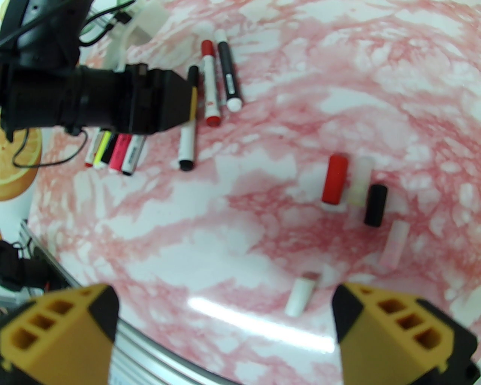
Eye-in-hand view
If a box is put right beside the red cap near (207, 47) on its left-hand side in the picture, is it horizontally closer to the red-capped marker near (336, 175) than the red cap near (207, 47) is?
Answer:
no
Which direction, left or right, in the image should the black marker near (234, 102) be carried to place it onto the red-capped marker near (336, 175)?
Answer:
right
With focus locked on the red-capped marker near (336, 175), does the red cap near (207, 47) sit behind the focus or in front of the focus?
Answer:
behind the focus
Suppose someone stood far beyond both objects, looking straight back toward the camera. Which would be farther from them, the white cap near (299, 297) or the black marker near (234, 102)?
Answer:
the white cap
